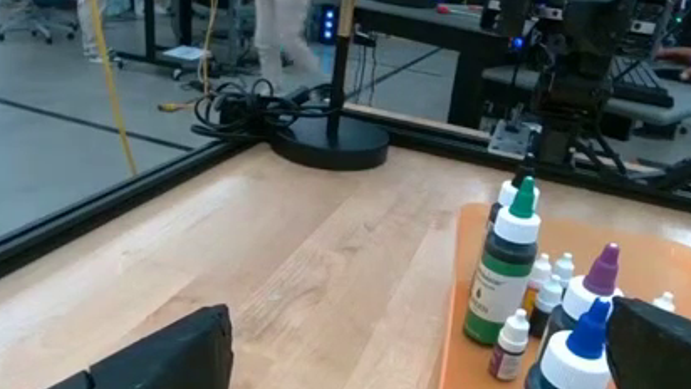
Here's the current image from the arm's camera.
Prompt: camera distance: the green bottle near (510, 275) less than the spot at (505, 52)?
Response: yes

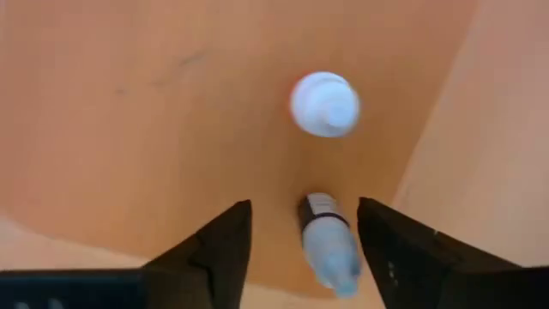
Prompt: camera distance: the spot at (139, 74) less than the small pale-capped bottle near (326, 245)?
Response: no

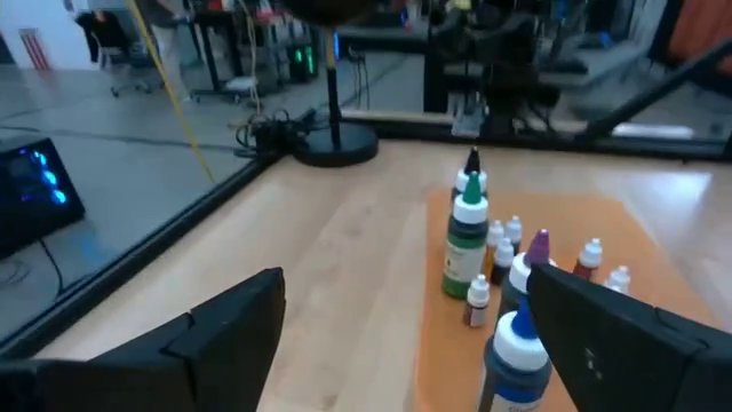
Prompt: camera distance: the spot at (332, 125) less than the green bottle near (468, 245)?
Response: no

